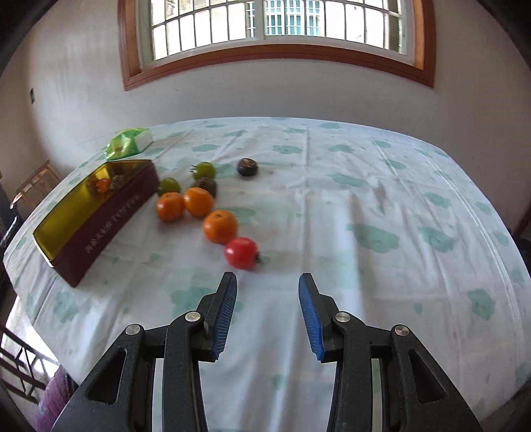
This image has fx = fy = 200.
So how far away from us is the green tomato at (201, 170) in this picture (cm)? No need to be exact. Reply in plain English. In camera coordinates, the green tomato at (201, 170) has a depth of 29 centimeters.
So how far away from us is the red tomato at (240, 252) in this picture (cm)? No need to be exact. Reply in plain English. In camera coordinates, the red tomato at (240, 252) has a depth of 18 centimeters.
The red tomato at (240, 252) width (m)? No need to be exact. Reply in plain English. For the red tomato at (240, 252), the width is 0.03 meters.
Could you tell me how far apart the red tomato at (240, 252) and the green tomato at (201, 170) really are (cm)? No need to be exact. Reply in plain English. The direct distance between the red tomato at (240, 252) and the green tomato at (201, 170) works out to 17 centimeters.
